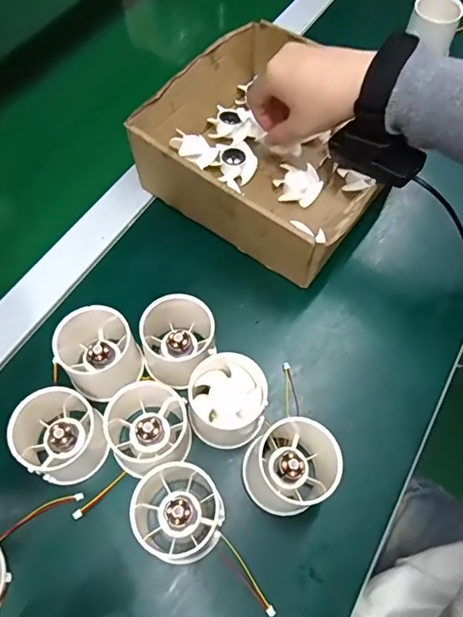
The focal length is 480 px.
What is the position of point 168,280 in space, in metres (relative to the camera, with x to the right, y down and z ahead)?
(-0.055, -0.025, 0.416)

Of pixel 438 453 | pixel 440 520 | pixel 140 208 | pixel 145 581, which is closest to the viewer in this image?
pixel 145 581

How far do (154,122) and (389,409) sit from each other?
1.020 feet

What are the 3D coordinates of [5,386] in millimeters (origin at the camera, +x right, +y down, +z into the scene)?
(-167, 58, 350)

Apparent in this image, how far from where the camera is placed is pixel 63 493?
323 millimetres

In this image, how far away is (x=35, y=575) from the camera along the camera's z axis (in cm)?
30.2

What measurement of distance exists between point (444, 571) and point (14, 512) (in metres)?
0.358

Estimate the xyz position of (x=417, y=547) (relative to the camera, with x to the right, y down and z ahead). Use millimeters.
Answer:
(190, 243, 484)

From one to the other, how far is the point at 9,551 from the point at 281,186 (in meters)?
0.360

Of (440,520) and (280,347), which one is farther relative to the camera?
(440,520)

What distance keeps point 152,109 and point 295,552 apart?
0.366 metres

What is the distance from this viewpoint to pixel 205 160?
0.441m

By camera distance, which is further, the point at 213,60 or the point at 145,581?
the point at 213,60

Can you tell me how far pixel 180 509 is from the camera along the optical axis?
0.955 ft

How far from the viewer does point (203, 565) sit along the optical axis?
12.16 inches

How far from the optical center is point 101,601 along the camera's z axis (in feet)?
0.977

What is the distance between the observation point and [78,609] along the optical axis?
0.970 ft

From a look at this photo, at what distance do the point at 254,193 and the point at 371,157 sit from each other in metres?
0.126

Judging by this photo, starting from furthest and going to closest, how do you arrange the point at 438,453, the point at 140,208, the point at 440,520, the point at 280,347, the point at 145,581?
1. the point at 438,453
2. the point at 440,520
3. the point at 140,208
4. the point at 280,347
5. the point at 145,581

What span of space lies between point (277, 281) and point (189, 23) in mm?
1169

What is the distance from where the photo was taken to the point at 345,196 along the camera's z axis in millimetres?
452

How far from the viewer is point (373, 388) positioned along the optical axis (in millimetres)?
372

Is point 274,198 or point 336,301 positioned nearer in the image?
point 336,301
